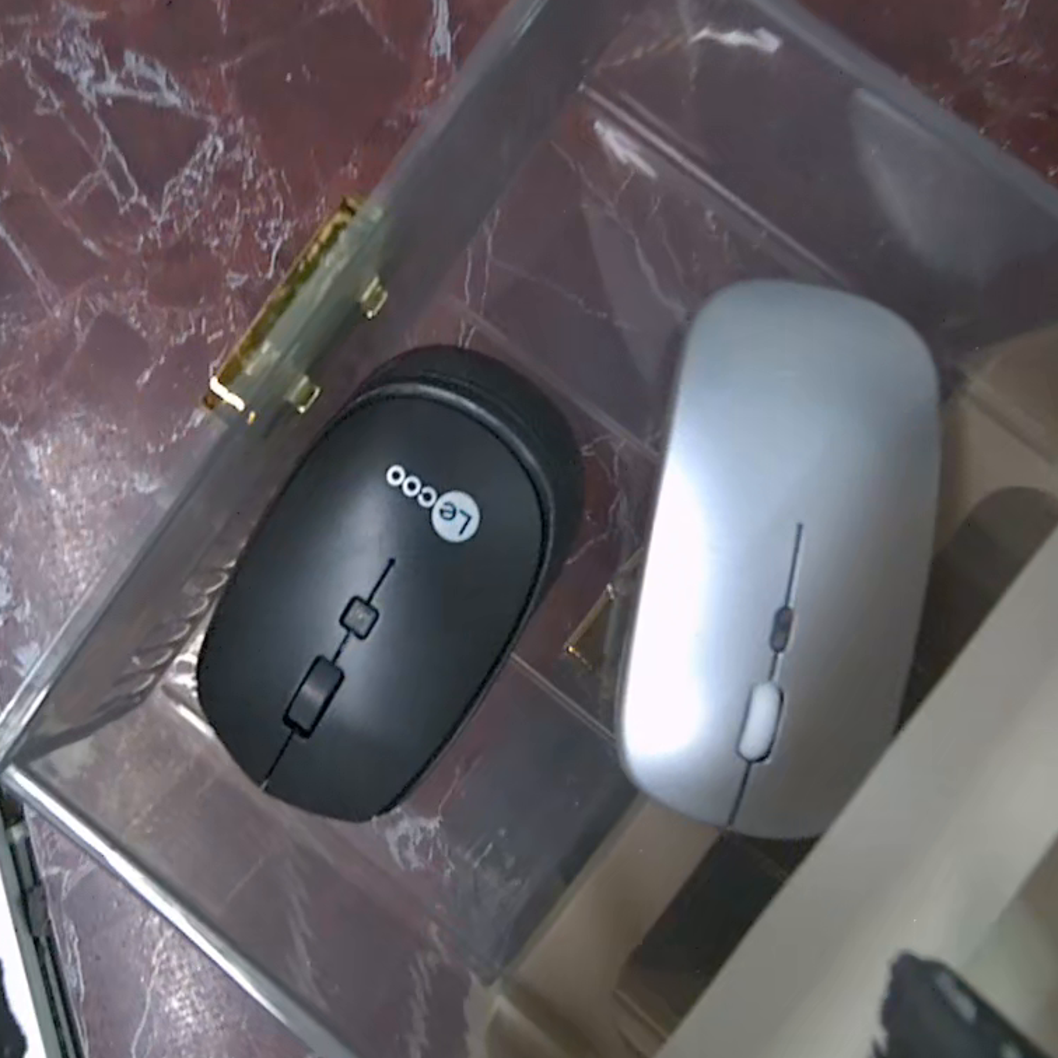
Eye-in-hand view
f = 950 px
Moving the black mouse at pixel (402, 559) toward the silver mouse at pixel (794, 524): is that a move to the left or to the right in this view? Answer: right
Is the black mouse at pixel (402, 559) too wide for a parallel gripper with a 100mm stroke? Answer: no
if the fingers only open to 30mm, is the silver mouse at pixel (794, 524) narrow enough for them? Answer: no
